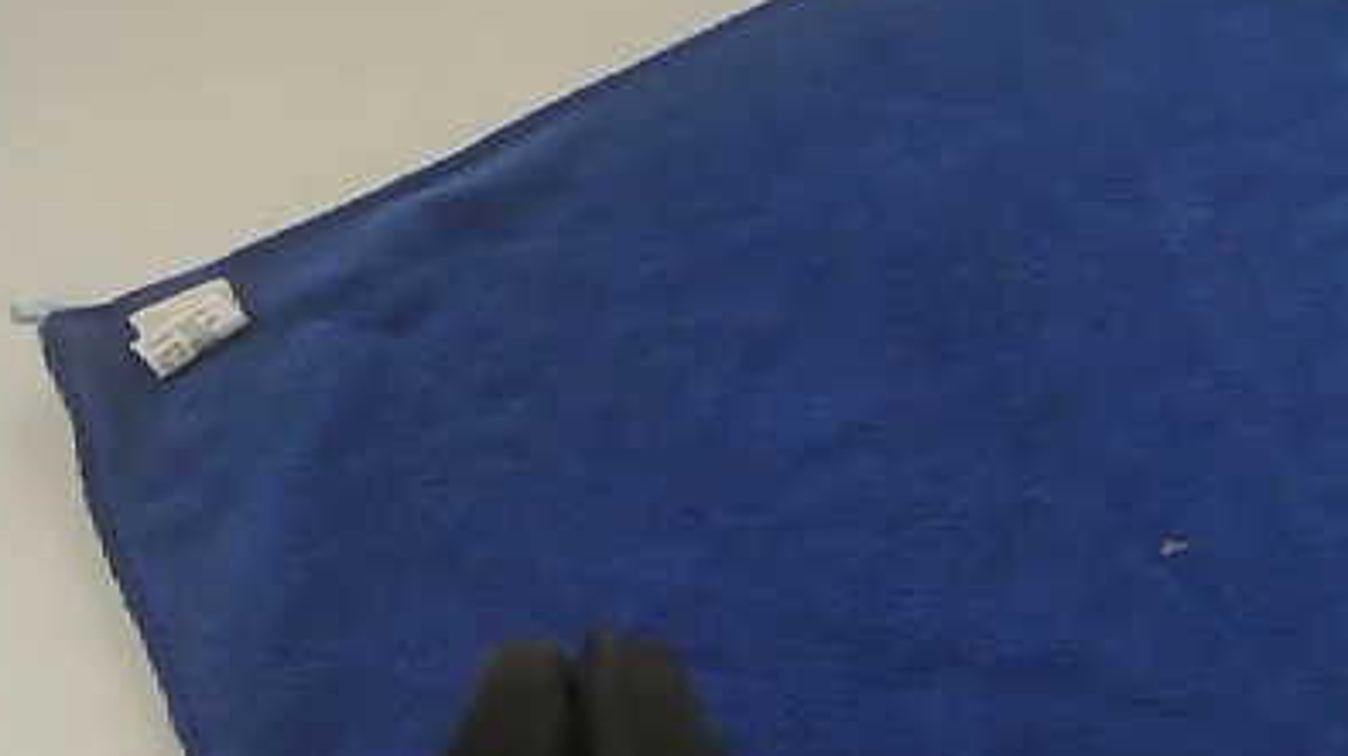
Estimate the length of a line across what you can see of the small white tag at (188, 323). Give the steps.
Physical span ≈ 2.7 cm
Edges: (139, 351), (235, 298)
Span in pixels = √((235 − 139)² + (351 − 298)²) = 110 px
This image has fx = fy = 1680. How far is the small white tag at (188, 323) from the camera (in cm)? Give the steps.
Distance from the camera = focal length × physical span / span in pixels = 1680 × 2.7 / 110 = 41.2 cm
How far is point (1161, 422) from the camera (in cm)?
37.0
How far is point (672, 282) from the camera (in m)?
0.413
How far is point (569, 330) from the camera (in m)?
0.408
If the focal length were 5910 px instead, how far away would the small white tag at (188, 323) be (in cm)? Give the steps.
Distance from the camera = focal length × physical span / span in pixels = 5910 × 2.7 / 110 = 145.1 cm
